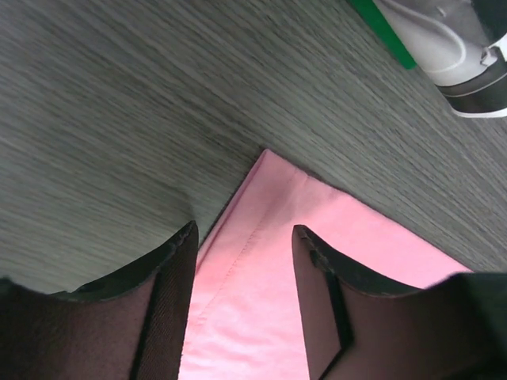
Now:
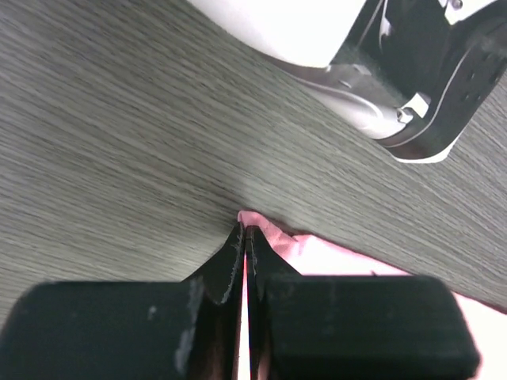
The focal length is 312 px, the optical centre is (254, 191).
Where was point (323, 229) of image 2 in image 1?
[360, 189]
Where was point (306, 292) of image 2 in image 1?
on the gripper
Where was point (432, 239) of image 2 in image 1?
[462, 214]
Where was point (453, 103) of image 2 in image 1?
out of view
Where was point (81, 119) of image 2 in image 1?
[141, 39]
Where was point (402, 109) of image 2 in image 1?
[488, 49]
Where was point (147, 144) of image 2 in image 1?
[203, 76]
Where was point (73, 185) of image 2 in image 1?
[123, 111]
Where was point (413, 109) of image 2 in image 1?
[500, 50]
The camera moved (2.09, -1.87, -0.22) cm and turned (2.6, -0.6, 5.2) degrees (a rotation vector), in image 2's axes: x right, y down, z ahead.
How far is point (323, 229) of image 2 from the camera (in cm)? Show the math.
Match in image 1: (360, 189)
Lens distortion: small
Without the rotation = (360, 189) rotated by (-2.6, 0.6, -5.2) degrees = (364, 193)
Disparity in x = 364 − 323 = 41 px
Pixels from centre = 364 − 254 = 110 px
Depth = (focal length × move right − pixels from centre × move ahead) ÷ disparity = (312 × 2.09 − 110 × (-0.22)) ÷ 41 = (652.08 − (-24.2)) ÷ 41 = 676.28 ÷ 41 = 16.5 cm
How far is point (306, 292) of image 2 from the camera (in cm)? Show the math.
Match in image 1: it moves with the camera, so can't triangulate
Depth by eye ≈ 3.4 cm
